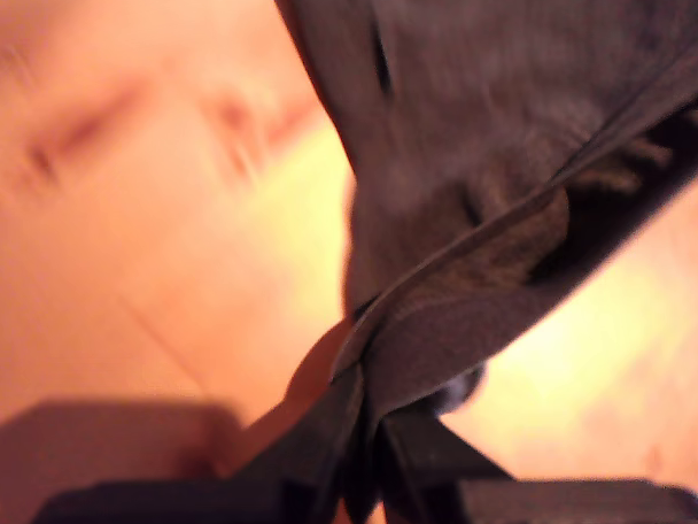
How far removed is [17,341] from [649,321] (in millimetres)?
219

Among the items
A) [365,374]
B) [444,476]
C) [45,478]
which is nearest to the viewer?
[444,476]

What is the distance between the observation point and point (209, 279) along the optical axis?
0.597 ft

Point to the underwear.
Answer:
[491,121]

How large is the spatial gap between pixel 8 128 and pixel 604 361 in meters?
0.227

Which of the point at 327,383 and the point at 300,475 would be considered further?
the point at 327,383

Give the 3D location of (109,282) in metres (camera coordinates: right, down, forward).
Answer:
(-0.083, 0.007, 0.181)

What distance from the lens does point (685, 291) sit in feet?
0.608

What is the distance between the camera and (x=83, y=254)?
0.599 feet

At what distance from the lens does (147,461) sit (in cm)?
17.3

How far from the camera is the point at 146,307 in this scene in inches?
7.09

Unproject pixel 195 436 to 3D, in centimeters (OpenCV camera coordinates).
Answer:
(-5.1, 5.8, 17.4)

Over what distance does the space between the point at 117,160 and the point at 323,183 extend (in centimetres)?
7.4

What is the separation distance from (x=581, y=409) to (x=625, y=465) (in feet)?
0.077

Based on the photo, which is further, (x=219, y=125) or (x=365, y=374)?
(x=219, y=125)

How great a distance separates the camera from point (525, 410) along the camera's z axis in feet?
0.583

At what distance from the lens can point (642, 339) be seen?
182 mm

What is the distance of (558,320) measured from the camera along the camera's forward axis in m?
0.182
